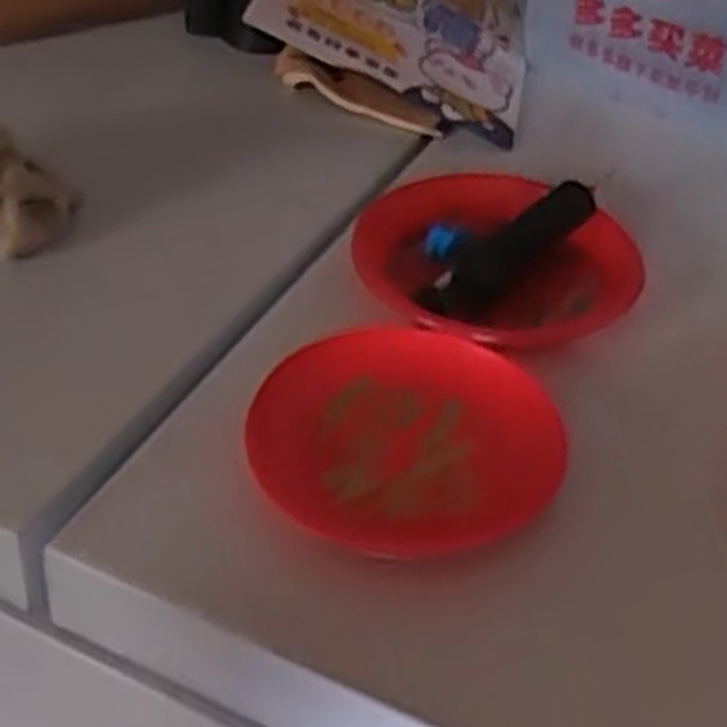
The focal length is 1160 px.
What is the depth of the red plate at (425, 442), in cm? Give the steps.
Edge pixels: (242, 442), (567, 442)
Actual span ~ 15.4 cm
Apparent span = 567 - 242 = 325 px
Distance from the camera = focal length * actual span / apparent span = 1160 * 15.4 / 325 = 55.0 cm
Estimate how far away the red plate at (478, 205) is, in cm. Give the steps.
Edge pixels: (361, 211), (634, 305)
Actual span ~ 16.9 cm
Apparent span = sqrt((634 - 361)**2 + (305 - 211)**2) = 289 px
Distance from the camera = focal length * actual span / apparent span = 1160 * 16.9 / 289 = 67.8 cm
